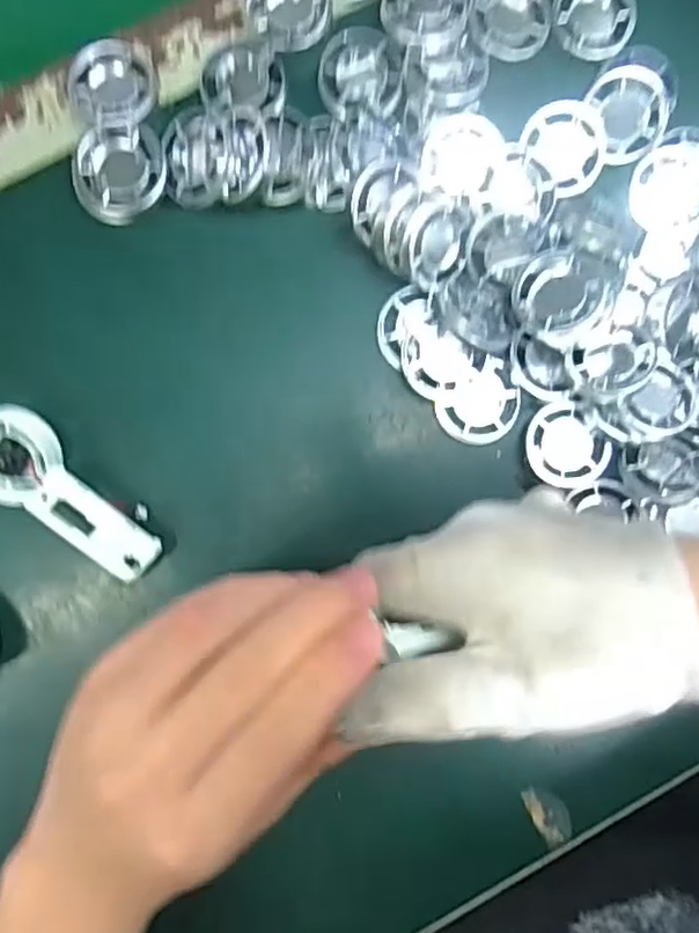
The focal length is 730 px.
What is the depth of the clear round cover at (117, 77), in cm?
33.6
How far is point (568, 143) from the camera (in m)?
0.330
